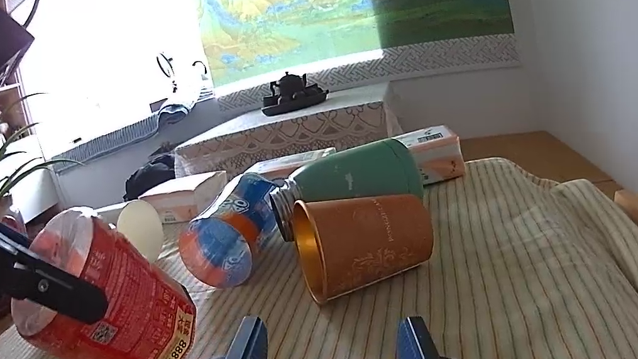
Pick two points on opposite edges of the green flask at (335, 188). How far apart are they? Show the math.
True span: about 12.7 cm
Edge pixels: (273, 209), (416, 163)
Span in the image = sqrt((416 - 273)^2 + (209 - 163)^2) = 150 px
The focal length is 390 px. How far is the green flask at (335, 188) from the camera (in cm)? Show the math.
Distance from the camera = focal length * true span / span in the image = 390 * 12.7 / 150 = 33.0 cm
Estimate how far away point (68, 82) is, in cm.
208.4
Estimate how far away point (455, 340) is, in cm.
20.1
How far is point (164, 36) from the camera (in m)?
1.853
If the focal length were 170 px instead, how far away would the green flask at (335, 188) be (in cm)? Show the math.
Distance from the camera = focal length * true span / span in the image = 170 * 12.7 / 150 = 14.4 cm
